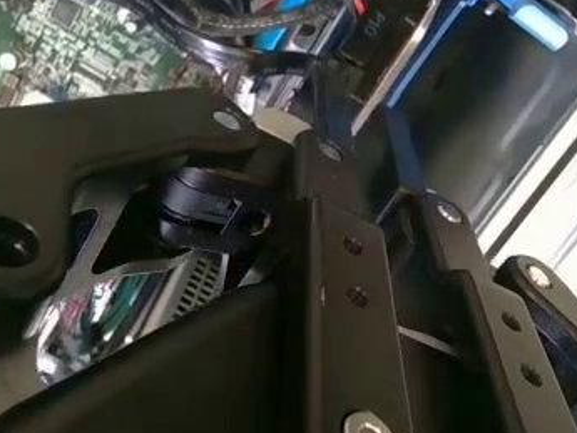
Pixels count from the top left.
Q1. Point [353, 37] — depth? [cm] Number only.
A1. 18

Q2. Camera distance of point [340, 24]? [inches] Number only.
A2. 7

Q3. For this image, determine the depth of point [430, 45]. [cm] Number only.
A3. 22

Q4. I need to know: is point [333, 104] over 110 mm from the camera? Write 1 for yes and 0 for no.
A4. 1

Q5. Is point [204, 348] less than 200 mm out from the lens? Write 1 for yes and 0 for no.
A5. 1

